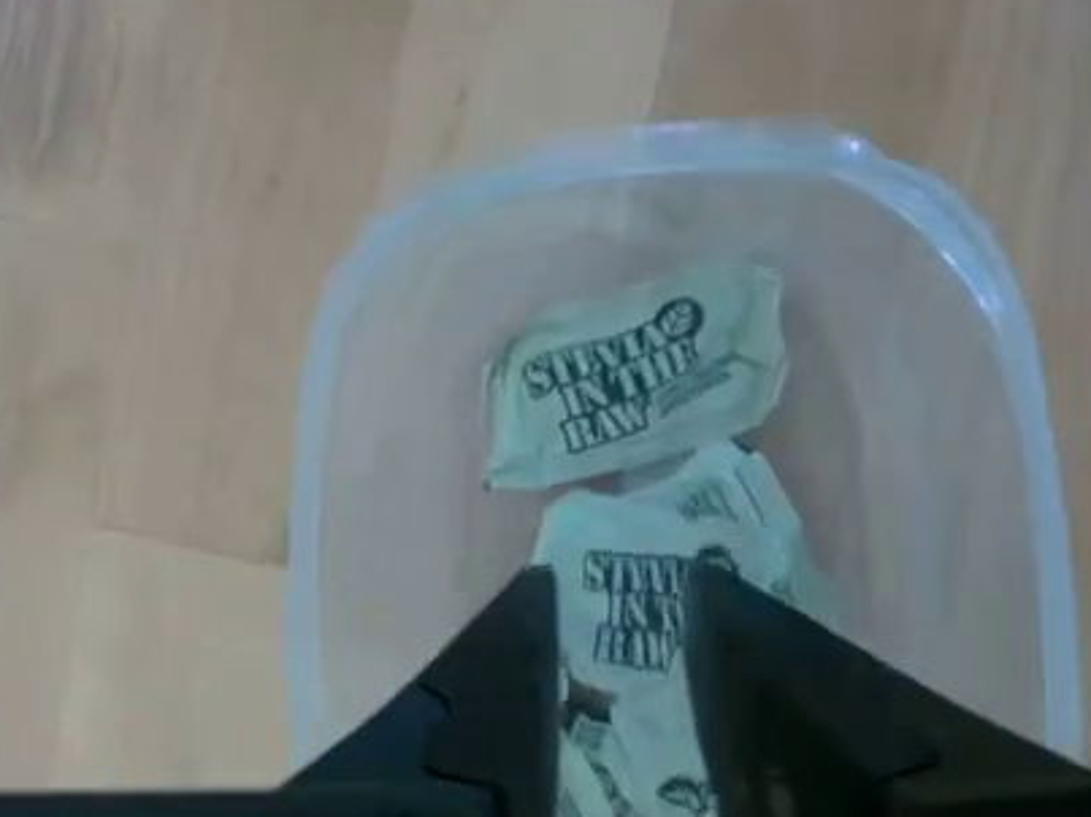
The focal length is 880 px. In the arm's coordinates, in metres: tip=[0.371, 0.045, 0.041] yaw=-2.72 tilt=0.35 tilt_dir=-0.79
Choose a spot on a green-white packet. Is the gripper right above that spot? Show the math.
Green-white packet: pixel (637, 374)
Spot straight below the gripper: (622, 548)
Gap right in the picture ≈ 0.002 m
Gap up in the picture ≈ 0.029 m
Picture right, in the arm's axes = (cos(yaw), sin(yaw)) = (cos(-2.72), sin(-2.72)) = (-0.912, -0.409)
Picture up, in the arm's axes = (-sin(yaw), cos(yaw)) = (0.409, -0.912)
Move = gap right × picture right + gap up × picture up = 0.002 × (-0.912, -0.409) + 0.029 × (0.409, -0.912) = (0.010, -0.027) m
Goal = tip + move = (0.371, 0.045) + (0.010, -0.027) = (0.381, 0.018) m
Distance to move = √(0.010² + (-0.027)²) = 0.029 m
Lined up (within 0.02 m)? 0.029 ≥ 0.02, so no
